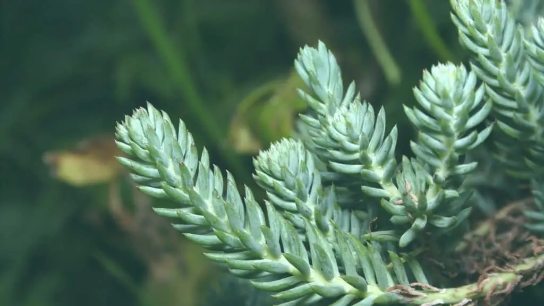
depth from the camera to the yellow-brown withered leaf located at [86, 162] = 23.7 cm
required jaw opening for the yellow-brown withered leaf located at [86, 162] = 1.2 cm
